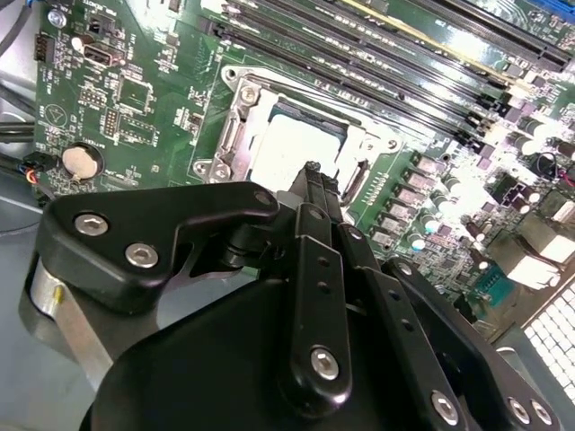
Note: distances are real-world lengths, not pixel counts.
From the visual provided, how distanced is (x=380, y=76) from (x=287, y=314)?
145mm

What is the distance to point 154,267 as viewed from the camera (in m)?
0.070

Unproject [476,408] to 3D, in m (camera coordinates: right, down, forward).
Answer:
(0.045, 0.046, 0.083)

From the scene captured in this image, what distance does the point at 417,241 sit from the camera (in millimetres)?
217

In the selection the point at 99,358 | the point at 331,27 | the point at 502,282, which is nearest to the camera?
the point at 99,358

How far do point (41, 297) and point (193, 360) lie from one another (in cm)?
3.9

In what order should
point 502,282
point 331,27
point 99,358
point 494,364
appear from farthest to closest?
point 502,282 > point 331,27 > point 494,364 > point 99,358

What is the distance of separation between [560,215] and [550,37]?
94 millimetres

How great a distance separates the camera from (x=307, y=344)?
64 millimetres

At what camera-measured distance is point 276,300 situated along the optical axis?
0.269ft

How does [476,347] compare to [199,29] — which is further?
[199,29]

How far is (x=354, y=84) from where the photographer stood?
0.593 ft

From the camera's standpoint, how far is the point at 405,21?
0.166 metres

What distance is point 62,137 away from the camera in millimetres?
204

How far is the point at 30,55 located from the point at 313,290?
21.7 cm

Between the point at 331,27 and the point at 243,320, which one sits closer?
the point at 243,320

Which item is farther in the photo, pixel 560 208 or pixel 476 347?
pixel 560 208

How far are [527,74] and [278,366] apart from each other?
0.622ft

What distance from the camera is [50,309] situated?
0.244 feet

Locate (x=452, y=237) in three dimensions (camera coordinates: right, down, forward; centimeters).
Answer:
(10.5, 1.5, 22.4)

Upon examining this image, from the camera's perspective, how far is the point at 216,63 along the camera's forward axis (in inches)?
7.11

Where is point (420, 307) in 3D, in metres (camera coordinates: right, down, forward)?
(0.040, 0.028, 0.106)
